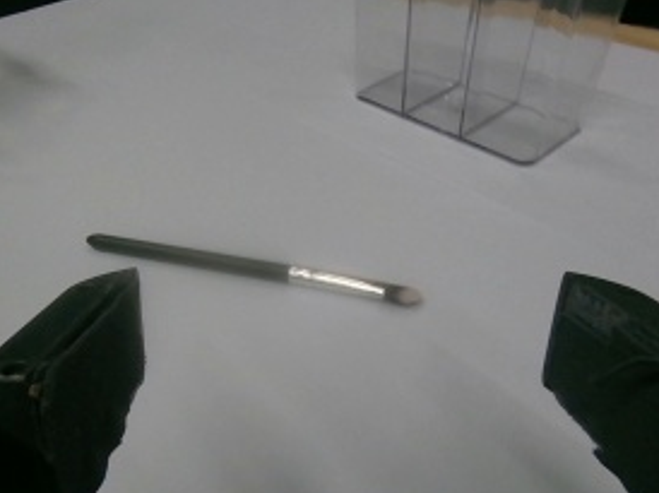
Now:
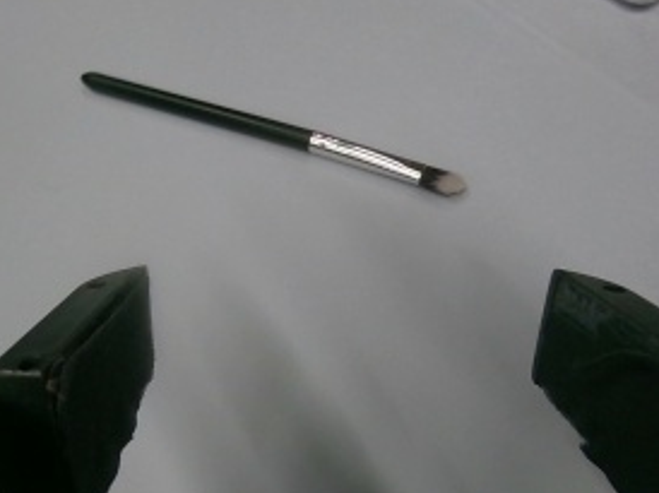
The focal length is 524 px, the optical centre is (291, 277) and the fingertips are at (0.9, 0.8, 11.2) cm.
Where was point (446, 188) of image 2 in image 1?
[406, 299]
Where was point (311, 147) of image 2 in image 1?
[290, 279]
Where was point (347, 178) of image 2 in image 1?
[322, 301]
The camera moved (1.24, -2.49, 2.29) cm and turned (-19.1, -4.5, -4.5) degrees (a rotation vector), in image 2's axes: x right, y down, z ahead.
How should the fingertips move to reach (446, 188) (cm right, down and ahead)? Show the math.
In image 1: (406, 299)
Lens distortion: small
Corrected for the turn = (406, 299) rotated by (19.1, 4.5, 4.5) degrees = (461, 130)
Parallax in y = 130 - 188 = -58 px
Pixels from centre = 130 - 277 = -147 px
Depth = (focal length · move down - pixels from centre · move ahead) / parallax = (524 · (-2.49) - (-147) · 2.29) / (-58) = (-1304.76 - (-336.63)) / (-58) = -968.13 / (-58) = 16.7 cm
Right of the camera = (x - centre x) · depth / focal length = (446 - 291) · 16.7 / 524 = 4.9 cm
Down from the camera = (y - centre y) · depth / focal length = (188 - 277) · 16.7 / 524 = -2.8 cm
From the fingertips = (right, down, depth) - fingertips = (4.9, -2.8, 16.7) - (0.9, 0.8, 11.2) = (4.0, -3.6, 5.5) cm
Is that point where the fingertips would close? no
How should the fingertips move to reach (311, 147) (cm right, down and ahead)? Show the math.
In image 1: (290, 279)
Lens distortion: small
Corrected for the turn = (290, 279) rotated by (19.1, 4.5, 4.5) degrees = (340, 99)
Parallax in y = 99 - 147 = -48 px
Pixels from centre = 99 - 277 = -178 px
Depth = (focal length · move down - pixels from centre · move ahead) / parallax = (524 · (-2.49) - (-178) · 2.29) / (-48) = (-1304.76 - (-407.62)) / (-48) = -897.14 / (-48) = 18.7 cm
Right of the camera = (x - centre x) · depth / focal length = (311 - 291) · 18.7 / 524 = 0.7 cm
Down from the camera = (y - centre y) · depth / focal length = (147 - 277) · 18.7 / 524 = -4.6 cm
From the fingertips = (right, down, depth) - fingertips = (0.7, -4.6, 18.7) - (0.9, 0.8, 11.2) = (-0.2, -5.4, 7.5) cm
Is that point where the fingertips would close? no
